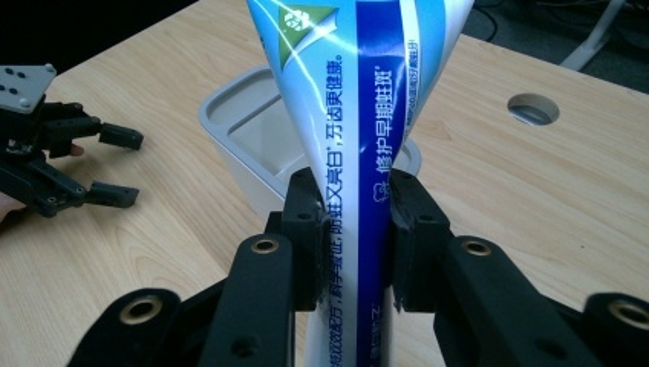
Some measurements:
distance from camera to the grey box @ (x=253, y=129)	231 mm
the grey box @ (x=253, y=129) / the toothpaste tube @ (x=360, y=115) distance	166 mm
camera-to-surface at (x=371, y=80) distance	75 mm
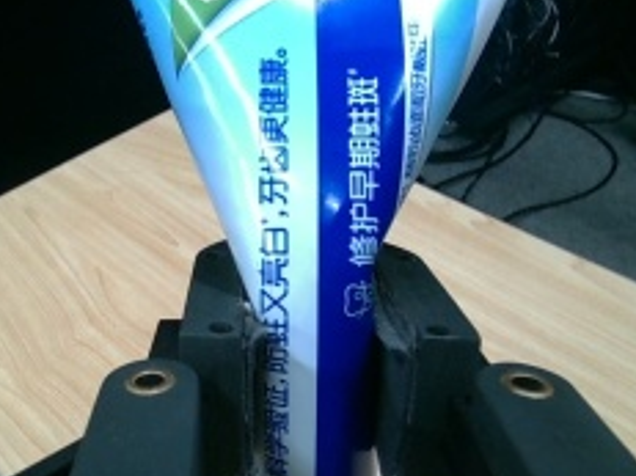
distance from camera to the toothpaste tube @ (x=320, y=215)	76 mm
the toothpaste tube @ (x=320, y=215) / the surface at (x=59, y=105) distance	756 mm
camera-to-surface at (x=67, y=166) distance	540 mm
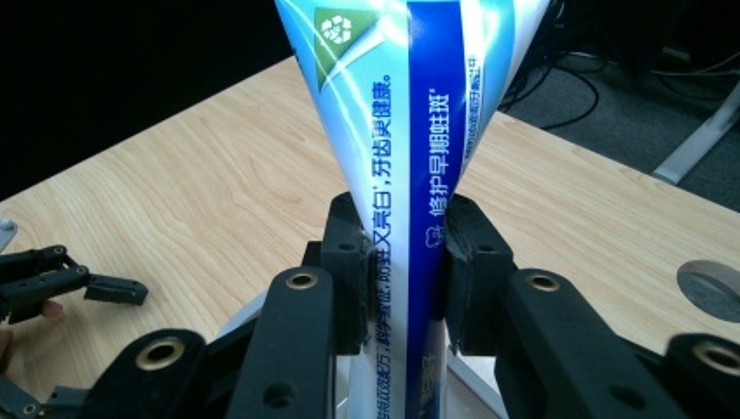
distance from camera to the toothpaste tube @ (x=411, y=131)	75 mm
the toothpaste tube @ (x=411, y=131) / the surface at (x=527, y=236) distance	268 mm
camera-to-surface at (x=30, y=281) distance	250 mm
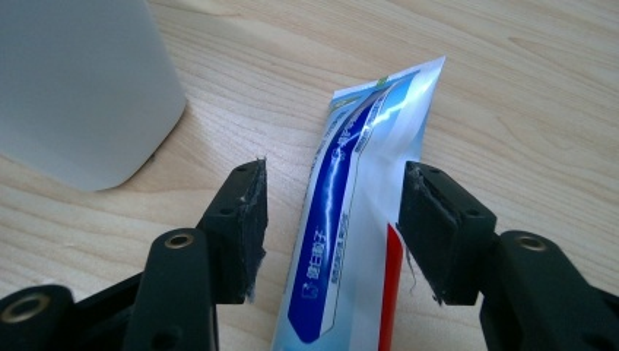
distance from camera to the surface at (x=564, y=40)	196 mm
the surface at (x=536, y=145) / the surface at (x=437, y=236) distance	125 mm
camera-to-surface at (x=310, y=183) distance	115 mm
